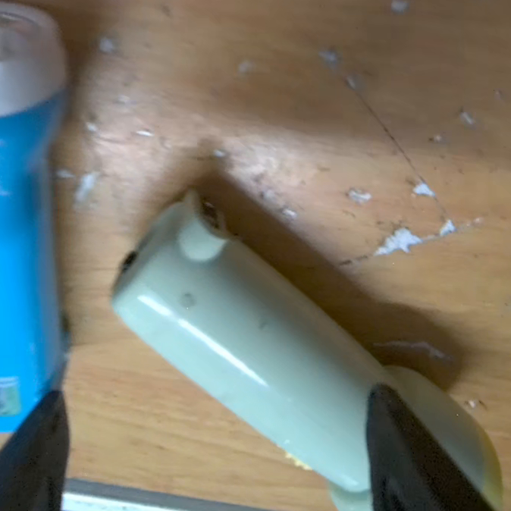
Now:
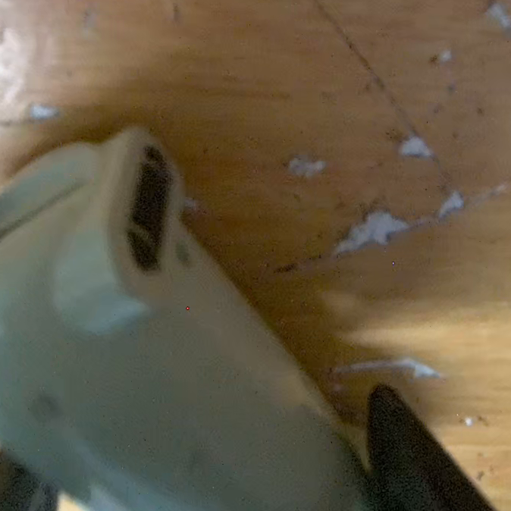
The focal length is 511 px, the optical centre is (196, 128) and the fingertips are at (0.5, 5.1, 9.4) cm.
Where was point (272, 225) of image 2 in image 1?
[339, 232]
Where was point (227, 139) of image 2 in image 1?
[314, 177]
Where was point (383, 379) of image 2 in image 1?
[407, 359]
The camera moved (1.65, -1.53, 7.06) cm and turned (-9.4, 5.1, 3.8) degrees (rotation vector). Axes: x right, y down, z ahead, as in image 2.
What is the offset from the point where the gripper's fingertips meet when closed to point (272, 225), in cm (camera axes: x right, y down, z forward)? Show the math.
In image 1: (339, 232)
Lens distortion: small
With the camera's turn undone = (339, 232) rotated by (9.4, -5.1, -3.8) degrees = (292, 138)
Parallax in y = 138 - 225 = -87 px
Pixels from centre = 138 - 128 = 10 px
Depth = (focal length * move down - pixels from centre * move ahead) / parallax = (511 * (-1.53) - 10 * 7.06) / (-87) = (-781.83 - 70.6) / (-87) = -852.43 / (-87) = 9.8 cm
Right of the camera ~ 1.5 cm
Down from the camera ~ 1.7 cm
From the fingertips = (right, down, depth) - fingertips = (1.5, 1.7, 9.8) - (0.5, 5.1, 9.4) = (1.0, -3.4, 0.4) cm
Between the fingers? no
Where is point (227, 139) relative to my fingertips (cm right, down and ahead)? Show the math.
In image 1: (314, 177)
Lens distortion: small, but non-square pixels can throw off triangulation
Estimated depth ~ 8.3 cm
Right of the camera = (x - centre x) * depth / focal length = (227 - 196) * 8.3 / 511 = 0.5 cm
Down from the camera = (y - centre y) * depth / focal length = (139 - 128) * 8.3 / 511 = 0.2 cm
From the fingertips = (right, down, depth) - fingertips = (0.5, 0.2, 8.3) - (0.5, 5.1, 9.4) = (0.0, -4.9, -1.1) cm
Between the fingers? no
